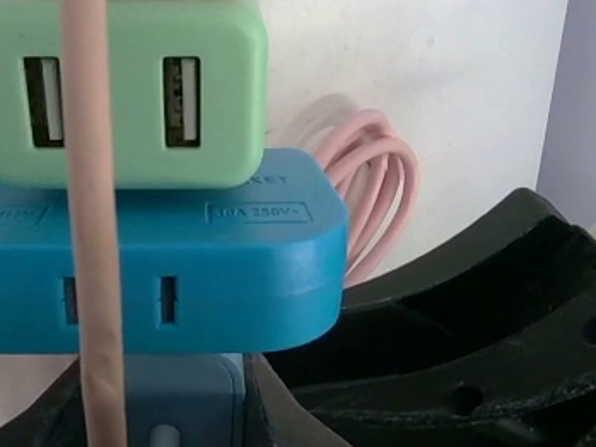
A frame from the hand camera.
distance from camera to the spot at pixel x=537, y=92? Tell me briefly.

553 mm, roughly.

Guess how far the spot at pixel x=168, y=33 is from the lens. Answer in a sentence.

That's 84 mm.

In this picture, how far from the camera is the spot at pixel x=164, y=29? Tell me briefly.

84 mm or so.

